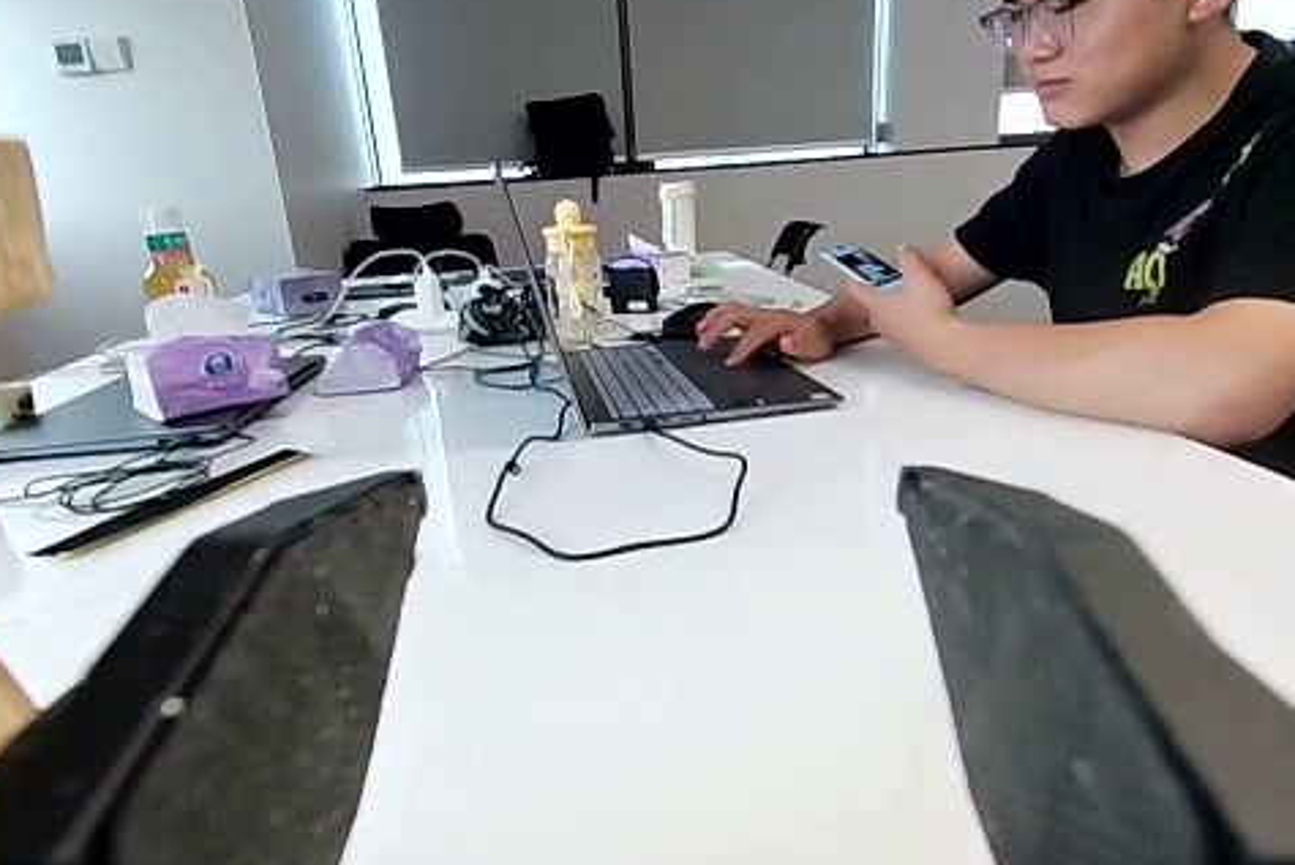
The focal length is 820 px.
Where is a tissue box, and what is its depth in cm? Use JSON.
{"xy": [194, 375], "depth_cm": 75.5}
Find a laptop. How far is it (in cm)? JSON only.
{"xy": [631, 383], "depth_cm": 83.4}
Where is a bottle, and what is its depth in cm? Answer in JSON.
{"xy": [175, 274], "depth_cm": 85.9}
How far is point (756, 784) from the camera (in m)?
0.302
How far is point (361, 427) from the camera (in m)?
0.774
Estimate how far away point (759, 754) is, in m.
0.317
